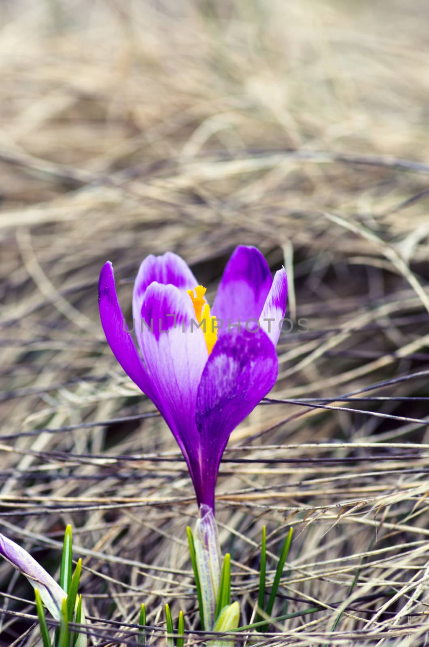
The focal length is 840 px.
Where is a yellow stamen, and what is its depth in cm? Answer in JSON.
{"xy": [204, 316], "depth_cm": 16.9}
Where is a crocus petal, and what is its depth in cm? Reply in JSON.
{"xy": [173, 358], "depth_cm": 15.8}
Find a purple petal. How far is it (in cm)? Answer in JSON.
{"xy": [229, 397], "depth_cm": 15.5}
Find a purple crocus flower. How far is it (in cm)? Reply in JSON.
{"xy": [199, 350], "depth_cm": 15.8}
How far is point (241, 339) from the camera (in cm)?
15.0
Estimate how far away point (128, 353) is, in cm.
16.1
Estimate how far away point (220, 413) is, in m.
0.158
